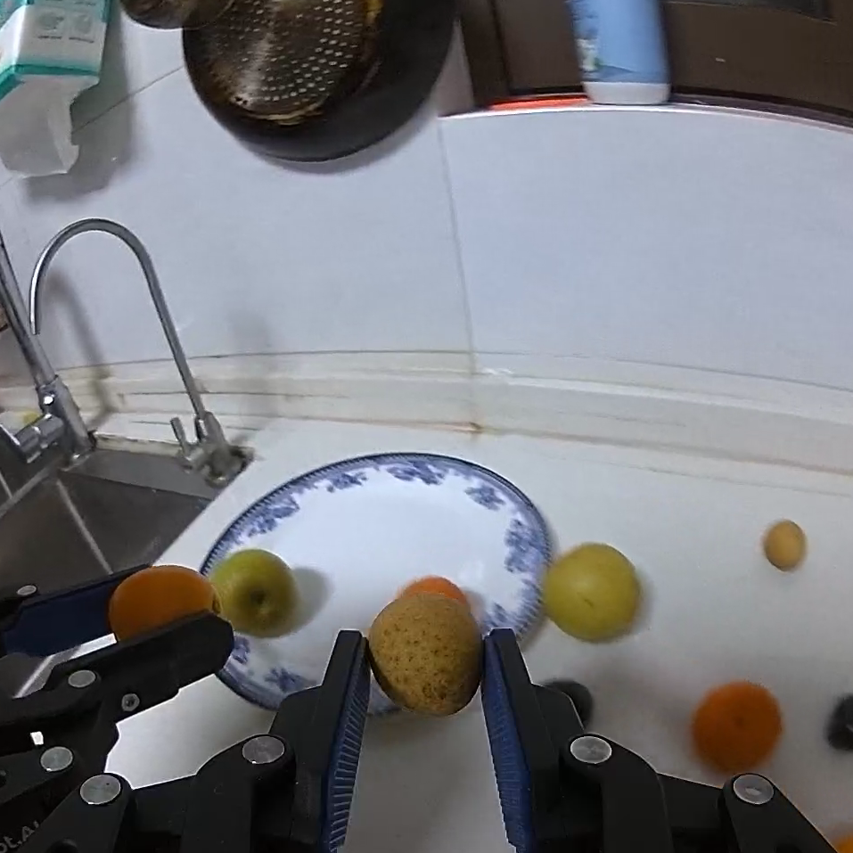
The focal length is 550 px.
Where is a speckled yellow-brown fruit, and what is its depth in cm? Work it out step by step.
Pixel: (423, 639)
Edge pixels: (424, 593), (424, 712)
Size in the image = 712 - 593 = 119 px
Real size ≈ 2.6 cm
Depth = focal length · real size / size in the image = 550 · 2.6 / 119 = 12.0 cm
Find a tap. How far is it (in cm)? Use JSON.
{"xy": [205, 454], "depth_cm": 44.9}
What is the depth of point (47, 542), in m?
0.457
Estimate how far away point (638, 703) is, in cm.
23.2
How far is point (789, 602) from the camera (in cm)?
25.5
